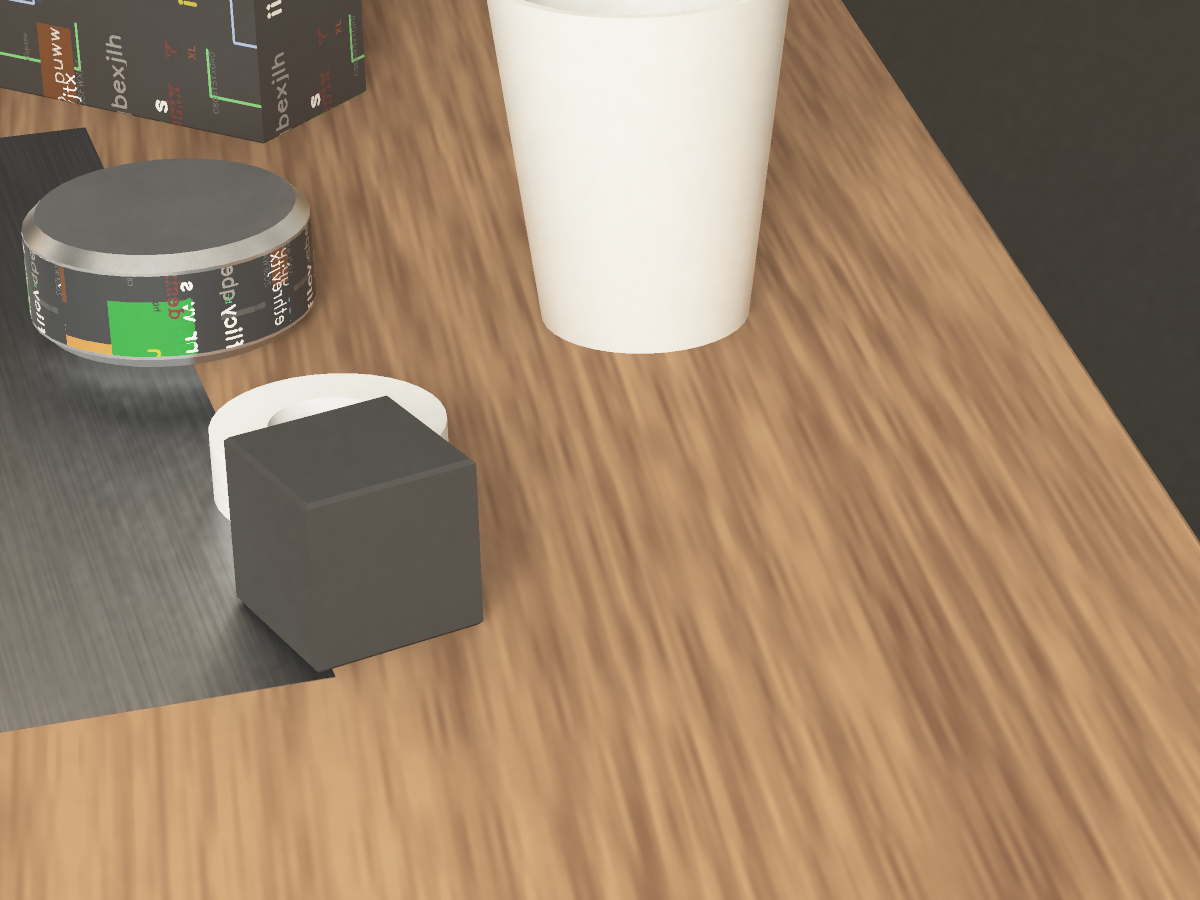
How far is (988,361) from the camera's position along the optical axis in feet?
3.172

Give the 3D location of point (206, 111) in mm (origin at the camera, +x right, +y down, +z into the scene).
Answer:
(-134, -115, 1149)

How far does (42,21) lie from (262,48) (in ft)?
0.310

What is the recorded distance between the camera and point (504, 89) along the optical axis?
96.4 cm

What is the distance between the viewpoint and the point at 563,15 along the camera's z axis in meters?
0.925

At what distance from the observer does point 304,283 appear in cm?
99.5

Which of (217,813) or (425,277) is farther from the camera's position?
(425,277)

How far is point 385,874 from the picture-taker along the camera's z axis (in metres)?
0.734

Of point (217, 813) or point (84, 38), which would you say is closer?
point (217, 813)

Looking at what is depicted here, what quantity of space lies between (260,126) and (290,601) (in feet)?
1.167

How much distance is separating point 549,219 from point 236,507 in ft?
0.571

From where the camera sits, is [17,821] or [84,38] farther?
[84,38]

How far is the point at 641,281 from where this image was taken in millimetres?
965

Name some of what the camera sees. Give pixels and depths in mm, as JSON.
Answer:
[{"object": "can", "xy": [169, 262], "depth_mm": 962}]

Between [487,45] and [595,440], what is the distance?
0.335 metres

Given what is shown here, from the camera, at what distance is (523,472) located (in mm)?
910

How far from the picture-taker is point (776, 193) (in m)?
1.088

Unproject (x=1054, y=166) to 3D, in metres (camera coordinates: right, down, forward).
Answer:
(0.468, -0.292, 3.481)
